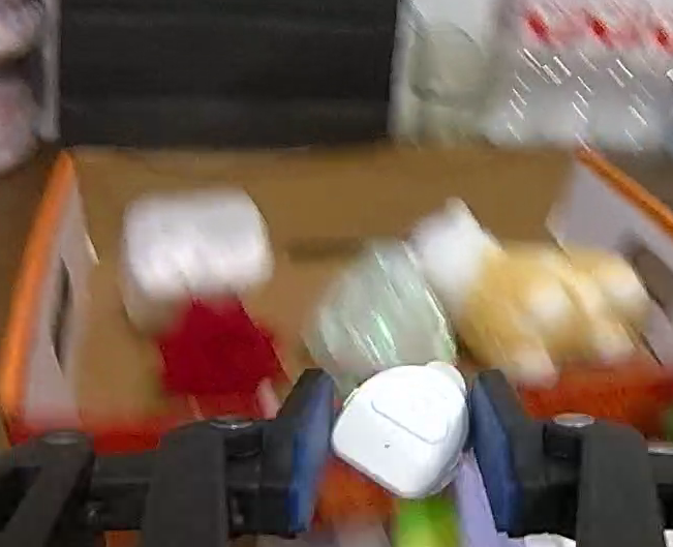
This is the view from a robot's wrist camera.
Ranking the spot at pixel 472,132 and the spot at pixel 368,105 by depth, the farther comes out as the spot at pixel 472,132.
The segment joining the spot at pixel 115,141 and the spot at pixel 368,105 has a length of 194 mm.
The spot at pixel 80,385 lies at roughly 367 mm from the camera.
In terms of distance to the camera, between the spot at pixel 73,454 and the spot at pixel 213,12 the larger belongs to the spot at pixel 213,12.
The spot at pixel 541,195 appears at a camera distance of 508 mm.
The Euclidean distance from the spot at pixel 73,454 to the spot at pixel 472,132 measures 607 mm.
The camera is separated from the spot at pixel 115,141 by 560 mm.
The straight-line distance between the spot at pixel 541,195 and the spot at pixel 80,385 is 319 mm.
